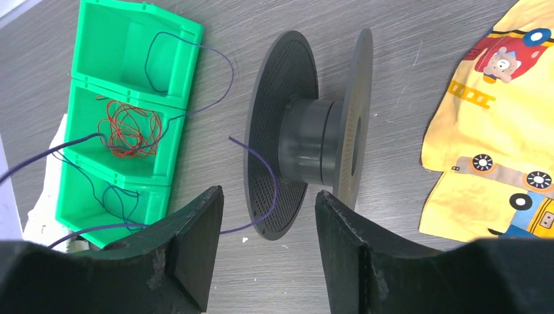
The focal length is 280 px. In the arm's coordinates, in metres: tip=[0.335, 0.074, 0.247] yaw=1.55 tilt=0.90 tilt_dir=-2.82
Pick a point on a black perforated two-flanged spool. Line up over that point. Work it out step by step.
Black perforated two-flanged spool: pixel (306, 131)
Where the gripper would land: (315, 176)
Error right in the picture ≈ -0.006 m
Error up in the picture ≈ 0.038 m
Picture right, in the arm's axes = (cos(yaw), sin(yaw)) = (cos(1.55), sin(1.55)) = (0.021, 1.000)
Picture up, in the arm's axes = (-sin(yaw), cos(yaw)) = (-1.000, 0.021)
Move = error right · picture right + error up · picture up = -0.006 · (0.021, 1.000) + 0.038 · (-1.000, 0.021) = (-0.038, -0.005) m
Target = tip + move = (0.335, 0.074) + (-0.038, -0.005) = (0.297, 0.069) m
Distance to move = √((-0.038)² + (-0.005)²) = 0.038 m
Lined up already (within 0.02 m)? 0.038 ≥ 0.02, so no
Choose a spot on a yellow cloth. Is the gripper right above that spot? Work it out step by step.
Yellow cloth: pixel (489, 137)
Where the gripper would land: (315, 176)
Error right in the picture ≈ 0.154 m
Error up in the picture ≈ 0.035 m
Picture right, in the arm's axes = (cos(yaw), sin(yaw)) = (cos(1.55), sin(1.55)) = (0.021, 1.000)
Picture up, in the arm's axes = (-sin(yaw), cos(yaw)) = (-1.000, 0.021)
Move = error right · picture right + error up · picture up = 0.154 · (0.021, 1.000) + 0.035 · (-1.000, 0.021) = (-0.032, 0.155) m
Target = tip + move = (0.335, 0.074) + (-0.032, 0.155) = (0.303, 0.229) m
Distance to move = √((-0.032)² + 0.155²) = 0.158 m
Lined up (within 0.02 m)? 0.158 ≥ 0.02, so no
